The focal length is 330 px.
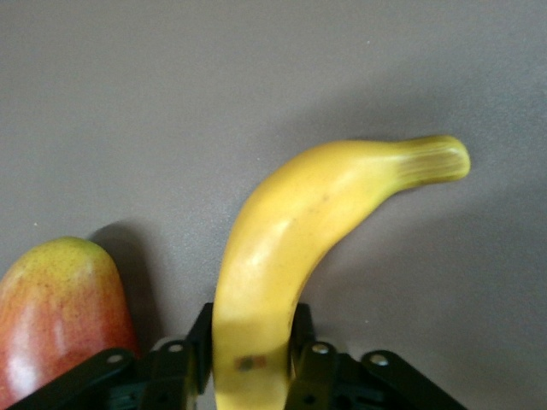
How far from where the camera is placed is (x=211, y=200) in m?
0.162

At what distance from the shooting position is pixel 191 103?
0.528 feet

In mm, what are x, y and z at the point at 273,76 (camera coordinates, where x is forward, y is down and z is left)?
(151, -61, 1)

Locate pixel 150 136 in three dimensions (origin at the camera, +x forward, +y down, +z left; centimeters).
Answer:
(16.7, -3.7, 6.3)

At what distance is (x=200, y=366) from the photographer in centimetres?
12.4

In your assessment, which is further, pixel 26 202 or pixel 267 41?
pixel 26 202

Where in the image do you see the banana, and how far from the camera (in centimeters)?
(282, 255), 12.0 centimeters

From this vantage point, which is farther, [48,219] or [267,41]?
[48,219]

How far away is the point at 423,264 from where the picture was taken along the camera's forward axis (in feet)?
0.466

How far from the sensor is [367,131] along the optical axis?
0.470 feet

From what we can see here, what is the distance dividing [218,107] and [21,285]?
0.113 m

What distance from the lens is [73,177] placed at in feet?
0.587

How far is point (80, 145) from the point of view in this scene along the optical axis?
0.177m

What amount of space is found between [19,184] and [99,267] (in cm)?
9.0

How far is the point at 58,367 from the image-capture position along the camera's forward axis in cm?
12.9

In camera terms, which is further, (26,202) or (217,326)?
(26,202)

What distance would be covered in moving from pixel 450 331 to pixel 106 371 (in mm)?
134

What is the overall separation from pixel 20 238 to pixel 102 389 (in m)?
0.137
